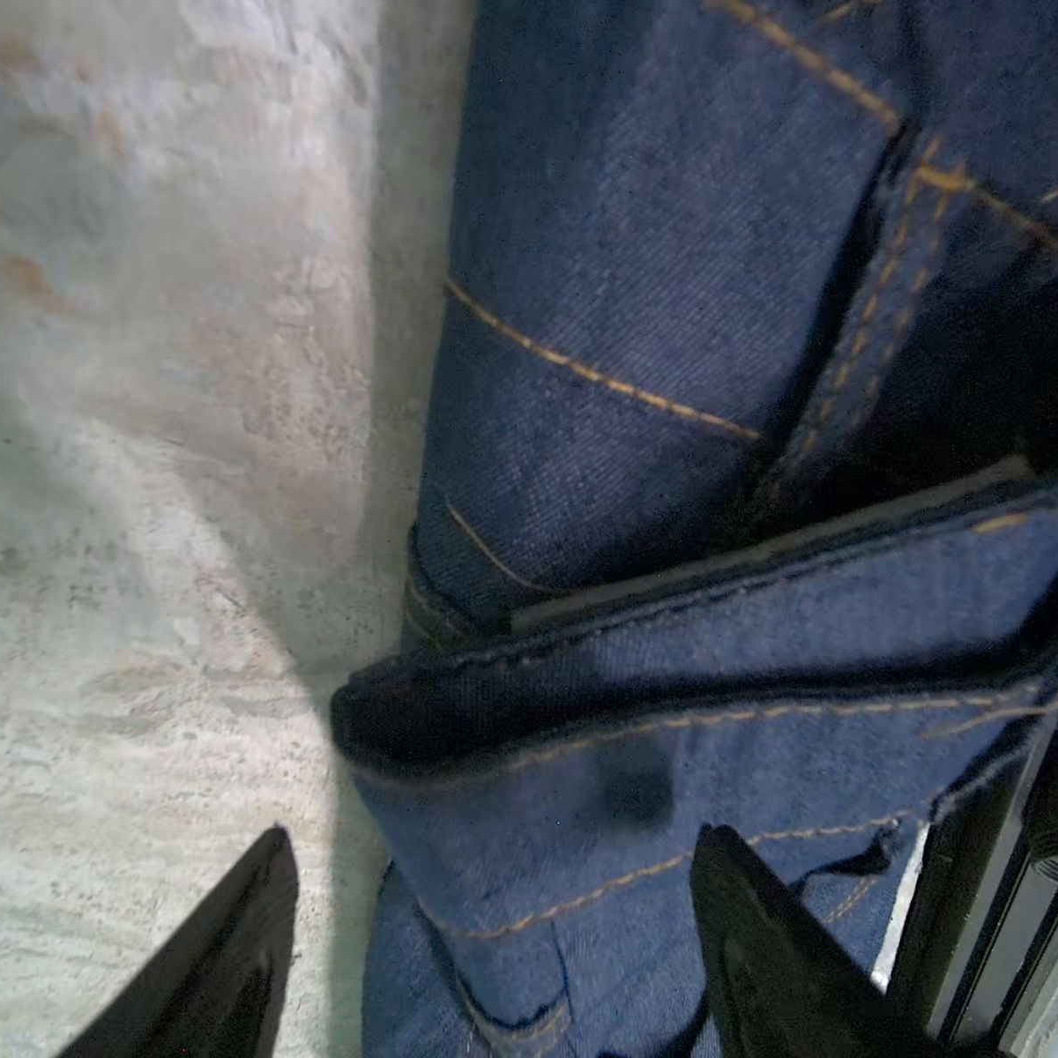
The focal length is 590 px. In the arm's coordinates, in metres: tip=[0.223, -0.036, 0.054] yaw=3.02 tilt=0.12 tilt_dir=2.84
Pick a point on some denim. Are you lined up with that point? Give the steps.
Denim: at (784, 314)
Where the gripper would land: (483, 852)
Gap right in the image ≈ 0.043 m
Gap up in the image ≈ 0.074 m
Image right, in the arm's axes = (cos(yaw), sin(yaw)) = (cos(3.02), sin(3.02)) = (-0.993, 0.121)
Image up, in the arm's axes = (-sin(yaw), cos(yaw)) = (-0.121, -0.993)
Move = gap right * image right + gap up * image up = 0.043 * (-0.993, 0.121) + 0.074 * (-0.121, -0.993) = (-0.052, -0.068) m
New position = tip + move = (0.223, -0.036) + (-0.052, -0.068) = (0.171, -0.104) m
Distance to move = sqrt((-0.052)^2 + (-0.068)^2) = 0.086 m
Lined up (within 0.02 m)? 0.086 >= 0.02, so no
